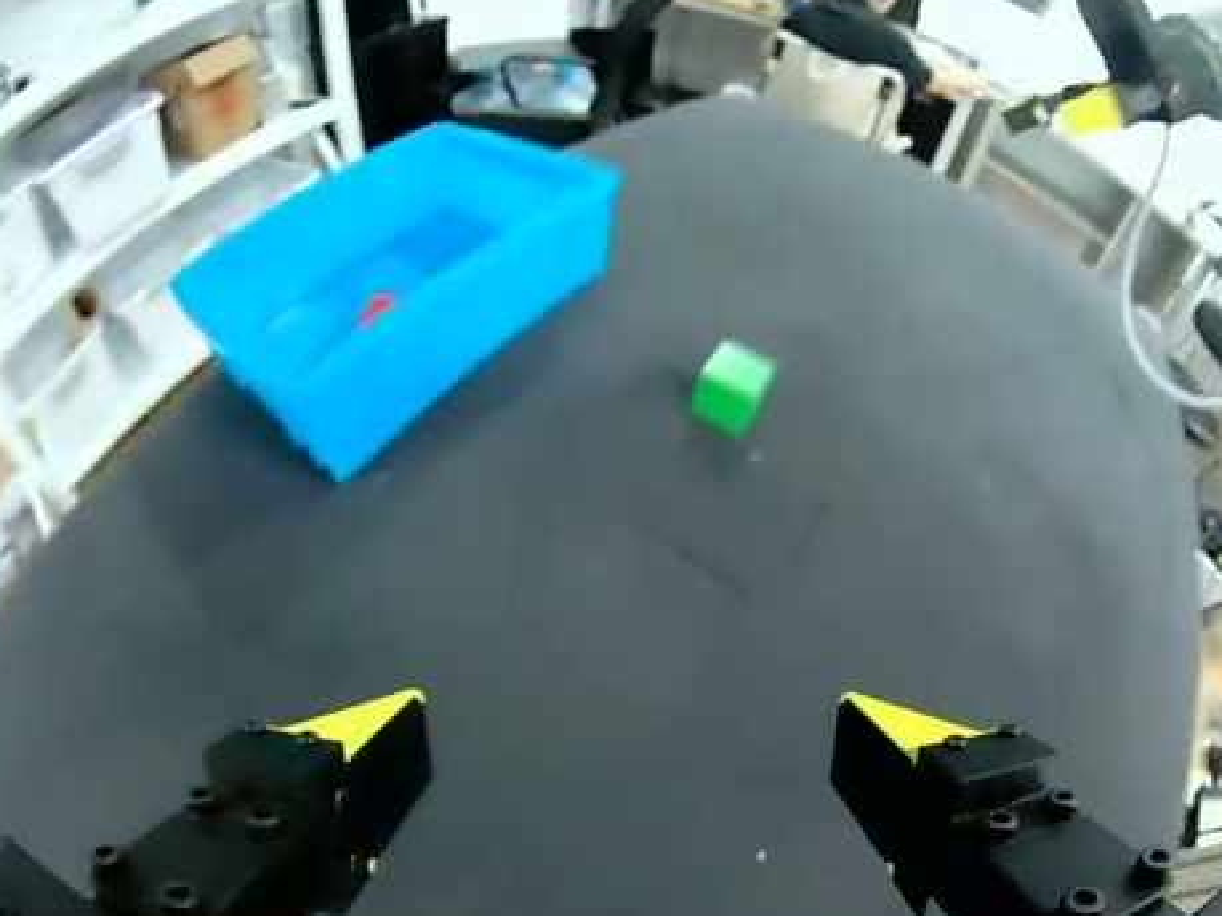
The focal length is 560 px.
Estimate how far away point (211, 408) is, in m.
0.265
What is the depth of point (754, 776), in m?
0.196
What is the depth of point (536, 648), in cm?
21.6
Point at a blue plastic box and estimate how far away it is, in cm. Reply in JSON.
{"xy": [461, 230], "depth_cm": 36.5}
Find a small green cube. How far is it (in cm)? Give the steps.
Pixel: (733, 382)
Edges: (713, 423), (750, 350)
Size in pixels = √((750 − 713)² + (423 − 350)²) = 82 px
Real size ≈ 4.3 cm
Depth = focal length × real size / size in pixels = 560 × 4.3 / 82 = 29.4 cm
